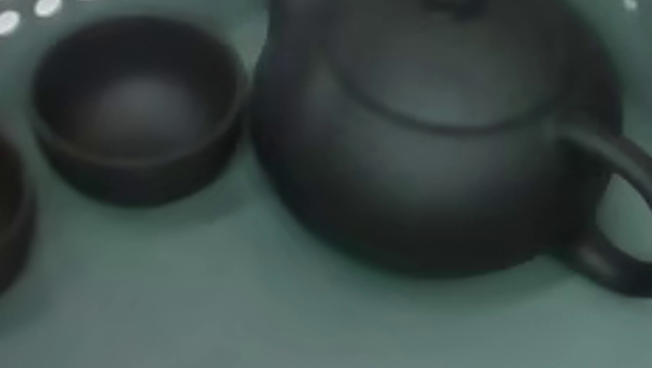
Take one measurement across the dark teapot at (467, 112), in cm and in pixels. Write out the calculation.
Actual span ≈ 8.2 cm
Edge pixels: (254, 92), (620, 127)
Span in the image = √((620 - 254)² + (127 - 92)²) = 368 px
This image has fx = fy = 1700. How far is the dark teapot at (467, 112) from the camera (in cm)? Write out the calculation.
Depth = focal length × actual span / span in the image = 1700 × 8.2 / 368 = 37.9 cm
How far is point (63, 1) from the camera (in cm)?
38.5
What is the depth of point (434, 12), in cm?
37.3
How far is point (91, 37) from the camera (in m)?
0.393
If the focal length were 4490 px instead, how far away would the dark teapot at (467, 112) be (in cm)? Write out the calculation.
Depth = focal length × actual span / span in the image = 4490 × 8.2 / 368 = 100.0 cm
